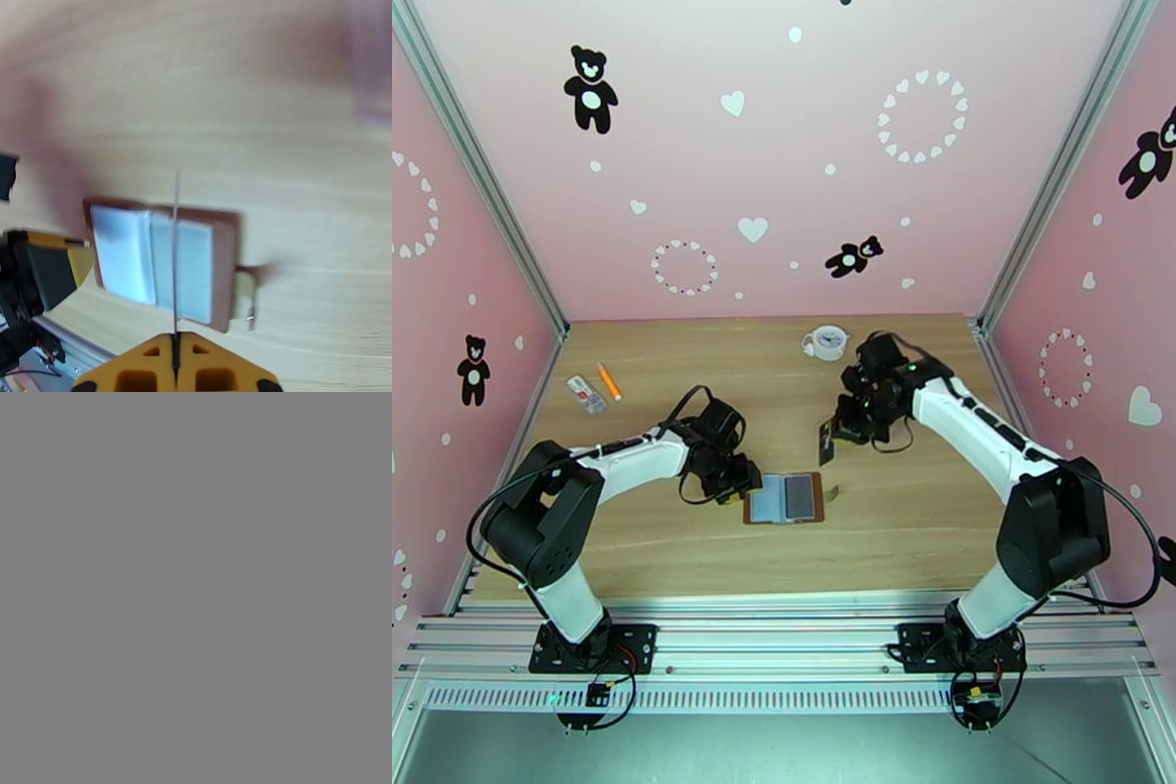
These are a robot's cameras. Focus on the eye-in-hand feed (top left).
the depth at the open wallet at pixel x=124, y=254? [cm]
About 26.6 centimeters

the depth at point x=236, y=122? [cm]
About 20.0 centimeters

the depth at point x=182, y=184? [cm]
About 23.2 centimeters

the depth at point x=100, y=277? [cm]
About 30.6 centimeters

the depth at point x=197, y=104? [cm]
About 20.7 centimeters

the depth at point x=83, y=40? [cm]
About 23.1 centimeters

